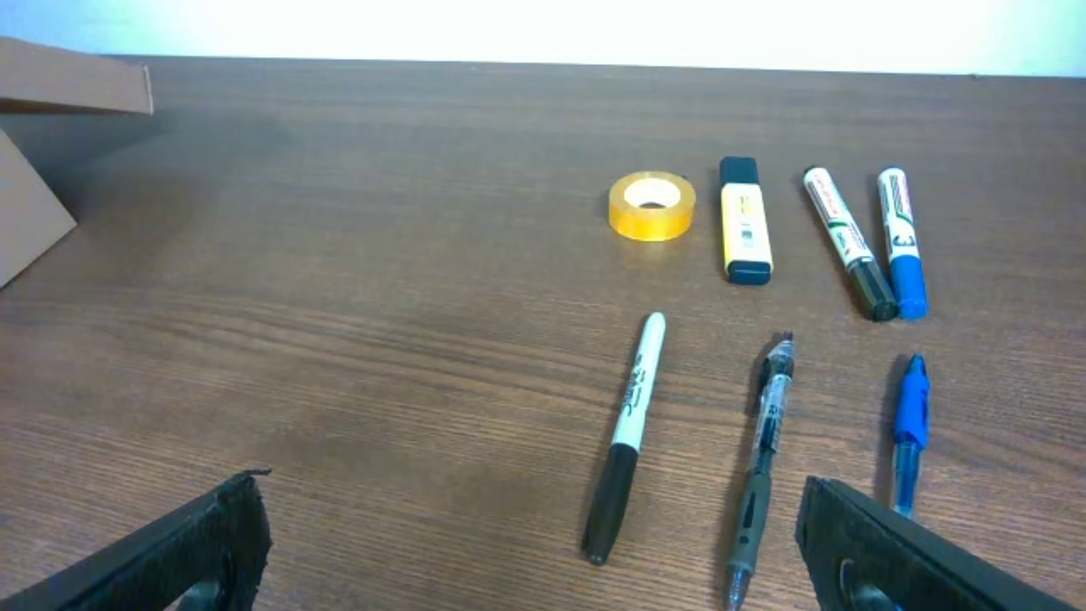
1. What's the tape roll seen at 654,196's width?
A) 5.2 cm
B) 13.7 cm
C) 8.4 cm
A
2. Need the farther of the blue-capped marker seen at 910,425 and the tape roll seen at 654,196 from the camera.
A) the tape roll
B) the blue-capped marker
A
